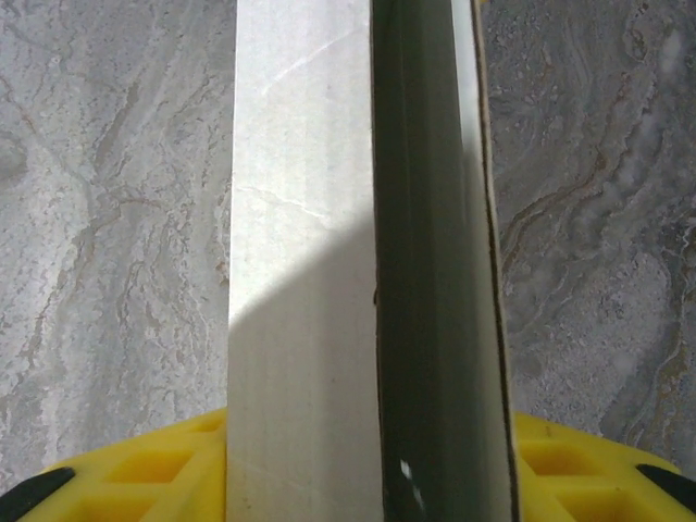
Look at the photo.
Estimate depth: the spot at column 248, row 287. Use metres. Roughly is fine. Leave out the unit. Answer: 0.07
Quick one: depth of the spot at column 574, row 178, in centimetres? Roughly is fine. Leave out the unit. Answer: 24
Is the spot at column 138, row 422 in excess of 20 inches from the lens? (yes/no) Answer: no
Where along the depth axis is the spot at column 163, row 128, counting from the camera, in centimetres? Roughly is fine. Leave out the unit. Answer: 20
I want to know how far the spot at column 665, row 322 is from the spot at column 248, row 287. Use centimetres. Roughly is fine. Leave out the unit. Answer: 26
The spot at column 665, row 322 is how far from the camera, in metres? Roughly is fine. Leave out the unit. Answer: 0.23
